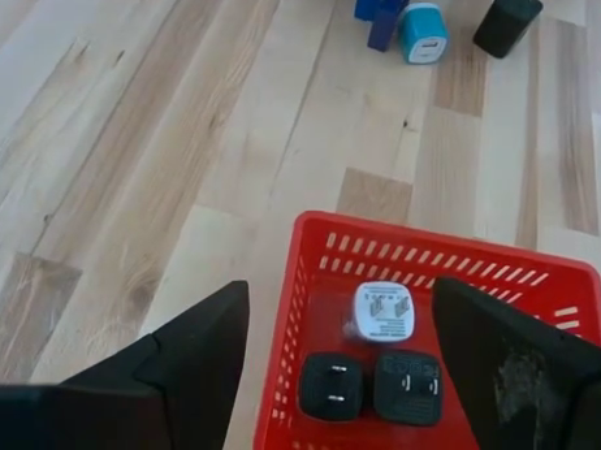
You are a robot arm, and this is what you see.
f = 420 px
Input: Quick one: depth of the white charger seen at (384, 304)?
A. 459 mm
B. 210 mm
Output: B
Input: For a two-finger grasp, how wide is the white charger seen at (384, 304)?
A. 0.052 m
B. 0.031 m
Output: B
